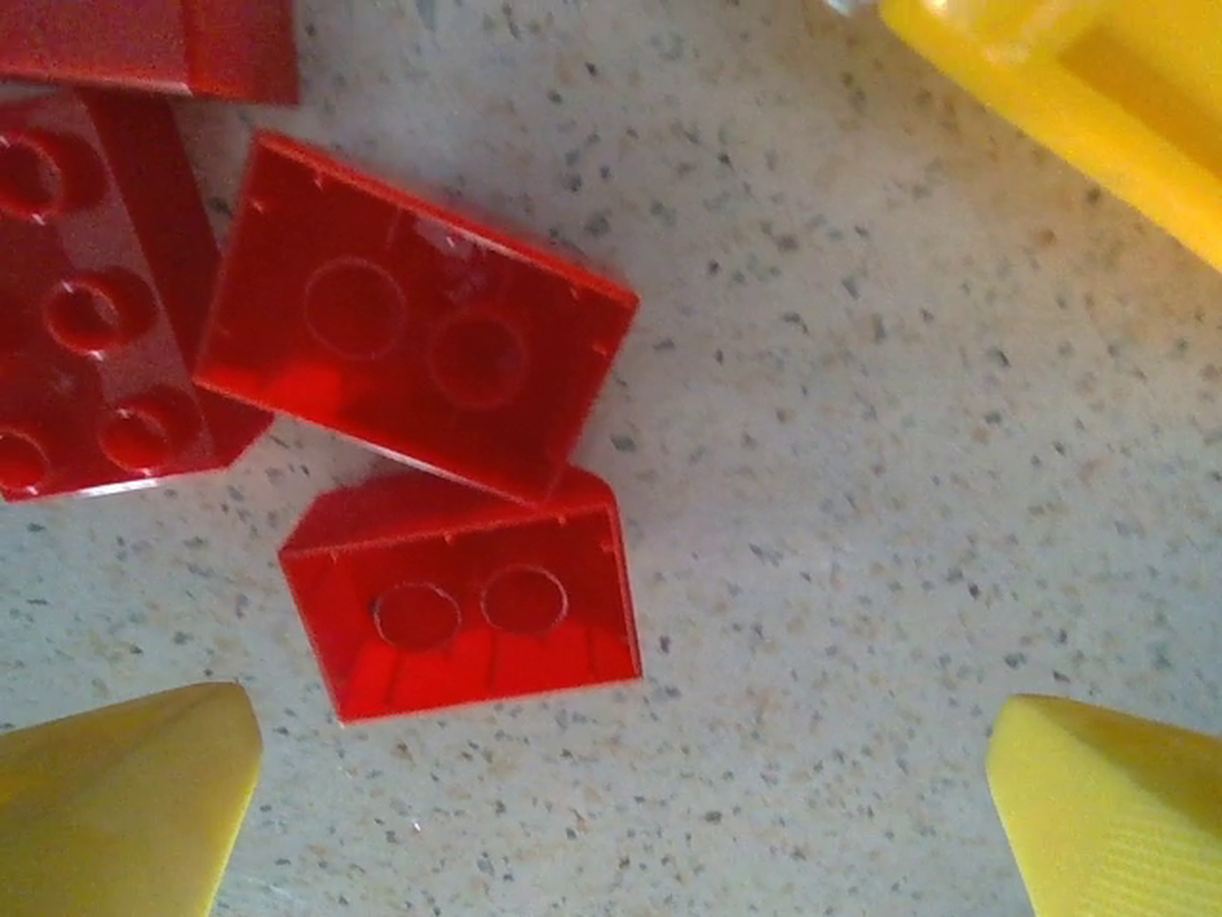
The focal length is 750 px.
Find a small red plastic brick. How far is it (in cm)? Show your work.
Position in the image: (384, 319)
Edges: (226, 255), (595, 396)
Size in the image = √((595 - 226)² + (396 - 255)²) = 395 px
Physical size ≈ 4.7 cm
Distance from the camera = focal length × physical size / size in the image = 750 × 4.7 / 395 = 8.9 cm
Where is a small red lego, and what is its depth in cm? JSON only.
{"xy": [107, 249], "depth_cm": 8.6}
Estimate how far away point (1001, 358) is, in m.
0.123
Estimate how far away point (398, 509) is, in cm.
11.0
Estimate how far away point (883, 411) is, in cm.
12.5
